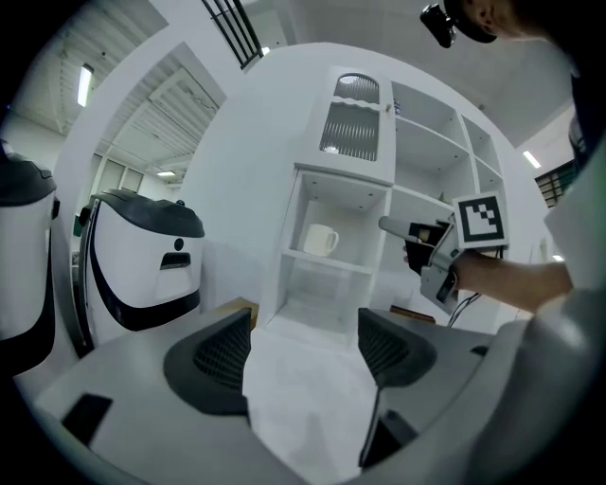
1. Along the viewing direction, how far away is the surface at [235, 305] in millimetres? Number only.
631
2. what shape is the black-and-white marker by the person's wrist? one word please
square
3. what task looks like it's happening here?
handling a mug at a cabinet
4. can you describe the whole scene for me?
it's a wide fisheye view of a bright room with a white shelving cabinet, and a pale mug sits in one of its compartments. a person's arm reaches in from the right with a device and a black-and-white square marker on it. two rounded white and black machines stand on the left, and dark gripper fingers are at the bottom.
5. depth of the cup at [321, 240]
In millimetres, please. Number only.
420
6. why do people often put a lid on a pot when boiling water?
the lid traps heat so the water boils faster.
